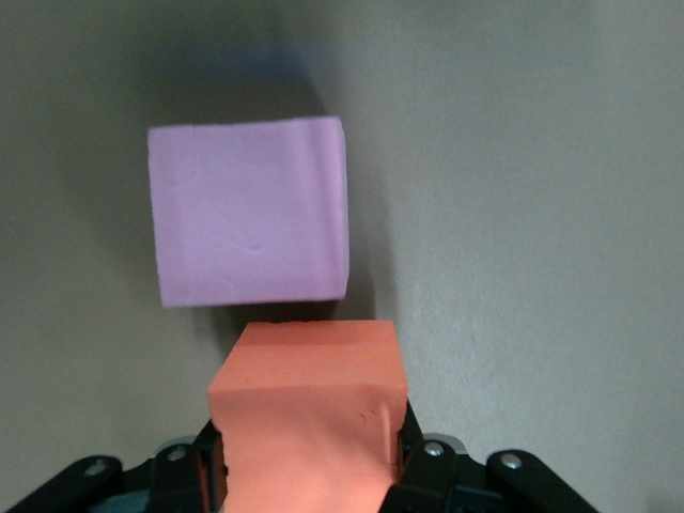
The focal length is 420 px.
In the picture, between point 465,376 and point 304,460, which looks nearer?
point 304,460

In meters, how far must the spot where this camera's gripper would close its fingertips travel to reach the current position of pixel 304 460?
0.038

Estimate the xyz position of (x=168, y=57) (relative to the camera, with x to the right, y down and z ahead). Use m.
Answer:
(-0.080, -0.092, 0.187)

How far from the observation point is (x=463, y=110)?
0.189 m

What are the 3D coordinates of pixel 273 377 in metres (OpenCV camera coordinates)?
(-0.022, 0.037, 0.128)

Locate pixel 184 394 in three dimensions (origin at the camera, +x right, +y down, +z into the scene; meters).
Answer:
(-0.080, 0.068, 0.205)

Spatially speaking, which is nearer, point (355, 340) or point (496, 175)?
point (355, 340)

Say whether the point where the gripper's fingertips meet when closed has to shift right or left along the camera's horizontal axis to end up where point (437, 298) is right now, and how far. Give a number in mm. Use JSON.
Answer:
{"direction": "right", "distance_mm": 55}

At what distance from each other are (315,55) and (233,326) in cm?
13.2

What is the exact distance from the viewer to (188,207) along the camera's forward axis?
13.8 cm

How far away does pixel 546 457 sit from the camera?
20.6 cm

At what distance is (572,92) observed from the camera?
0.614 feet

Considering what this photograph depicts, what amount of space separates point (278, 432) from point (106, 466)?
0.149ft

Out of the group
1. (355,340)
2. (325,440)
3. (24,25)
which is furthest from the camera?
(24,25)

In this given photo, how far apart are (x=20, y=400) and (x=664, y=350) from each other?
319mm

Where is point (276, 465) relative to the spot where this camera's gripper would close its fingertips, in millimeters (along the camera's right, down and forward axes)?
(-10, 4, -38)

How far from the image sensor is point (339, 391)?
0.401ft

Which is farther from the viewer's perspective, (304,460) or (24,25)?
(24,25)

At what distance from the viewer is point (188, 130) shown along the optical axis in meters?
0.137

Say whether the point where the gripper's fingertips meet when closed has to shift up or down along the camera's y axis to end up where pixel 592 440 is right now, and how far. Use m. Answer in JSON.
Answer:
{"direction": "down", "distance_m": 0.032}

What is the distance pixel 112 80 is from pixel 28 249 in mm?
90

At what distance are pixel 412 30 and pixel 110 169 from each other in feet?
0.502

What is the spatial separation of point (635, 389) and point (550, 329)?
53 millimetres

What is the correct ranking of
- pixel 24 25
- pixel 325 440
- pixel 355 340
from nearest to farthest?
pixel 325 440, pixel 355 340, pixel 24 25

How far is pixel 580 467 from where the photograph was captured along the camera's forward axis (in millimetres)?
208

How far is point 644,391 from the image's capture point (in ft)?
0.665

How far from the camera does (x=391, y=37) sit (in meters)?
0.185
